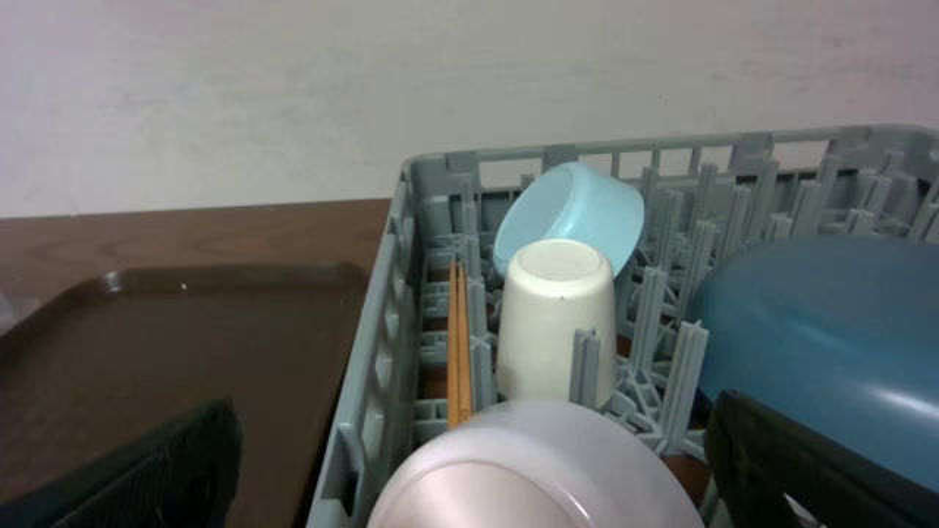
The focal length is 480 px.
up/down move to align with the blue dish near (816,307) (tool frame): 1.8 inches down
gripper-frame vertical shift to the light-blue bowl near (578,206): 0.9 inches down
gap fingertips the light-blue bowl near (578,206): 9.1 inches
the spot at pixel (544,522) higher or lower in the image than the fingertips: lower
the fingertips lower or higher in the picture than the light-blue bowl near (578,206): lower
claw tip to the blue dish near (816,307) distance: 8.6 inches
